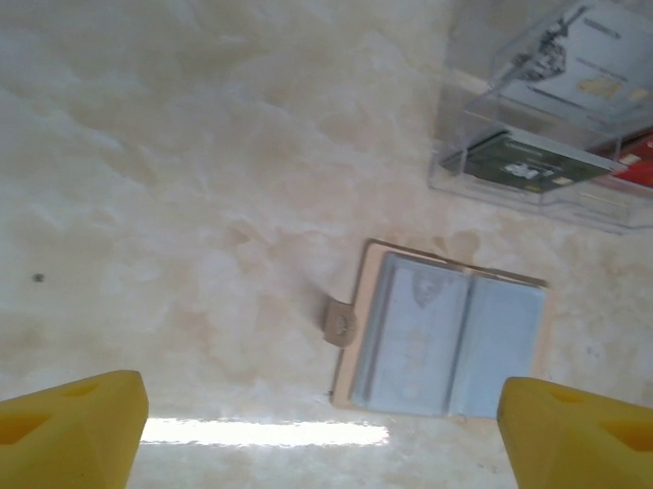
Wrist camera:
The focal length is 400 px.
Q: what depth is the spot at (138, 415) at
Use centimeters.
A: 9.1 cm, roughly.
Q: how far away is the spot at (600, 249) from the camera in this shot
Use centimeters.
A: That's 32.1 cm.
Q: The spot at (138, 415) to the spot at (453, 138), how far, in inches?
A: Around 9.6 in.
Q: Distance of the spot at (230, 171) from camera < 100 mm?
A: No.
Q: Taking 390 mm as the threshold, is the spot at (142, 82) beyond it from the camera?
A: No.
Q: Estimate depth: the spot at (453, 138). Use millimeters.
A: That's 265 mm.
